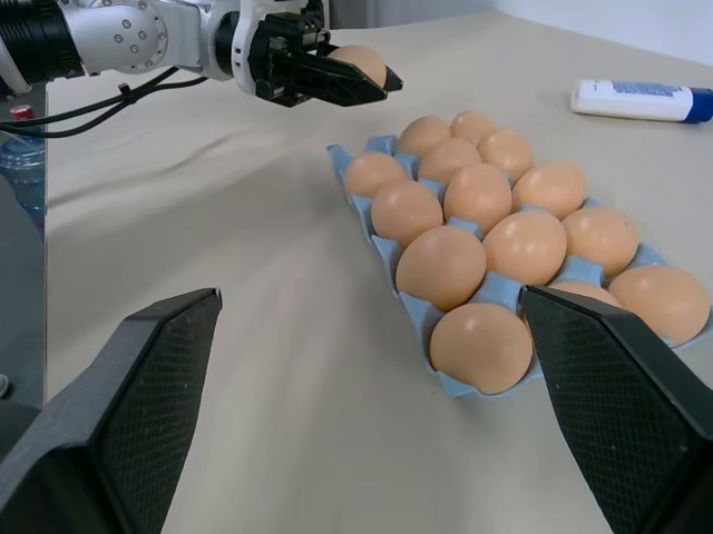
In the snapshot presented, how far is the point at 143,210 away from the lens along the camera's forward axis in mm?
336

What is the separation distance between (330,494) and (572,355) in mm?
124

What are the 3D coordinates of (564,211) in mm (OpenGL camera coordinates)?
(128, 32, -258)

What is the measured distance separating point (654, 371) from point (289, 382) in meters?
0.171

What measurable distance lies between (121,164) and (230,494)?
32.9 cm

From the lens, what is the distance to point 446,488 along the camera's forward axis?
0.558ft

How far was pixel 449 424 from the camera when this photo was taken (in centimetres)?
19.3

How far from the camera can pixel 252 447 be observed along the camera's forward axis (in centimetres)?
18.7

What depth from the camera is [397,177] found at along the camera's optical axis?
0.918ft

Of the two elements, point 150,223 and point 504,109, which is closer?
point 150,223

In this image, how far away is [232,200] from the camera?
343mm

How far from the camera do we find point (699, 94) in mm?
419

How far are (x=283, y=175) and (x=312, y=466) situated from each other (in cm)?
25.1

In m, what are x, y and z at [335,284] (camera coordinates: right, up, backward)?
(-0.008, -0.011, -0.265)

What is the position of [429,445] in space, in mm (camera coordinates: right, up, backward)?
(34, -76, -185)

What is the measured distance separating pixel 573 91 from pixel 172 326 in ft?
1.651

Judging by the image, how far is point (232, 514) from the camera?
166mm

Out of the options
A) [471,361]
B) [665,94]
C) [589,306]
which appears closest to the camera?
[589,306]

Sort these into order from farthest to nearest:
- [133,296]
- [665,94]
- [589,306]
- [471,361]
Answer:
1. [665,94]
2. [133,296]
3. [471,361]
4. [589,306]

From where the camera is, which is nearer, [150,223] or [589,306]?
[589,306]

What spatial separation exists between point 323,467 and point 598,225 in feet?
0.593

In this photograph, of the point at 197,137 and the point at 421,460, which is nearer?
the point at 421,460

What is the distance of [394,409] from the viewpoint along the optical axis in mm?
199
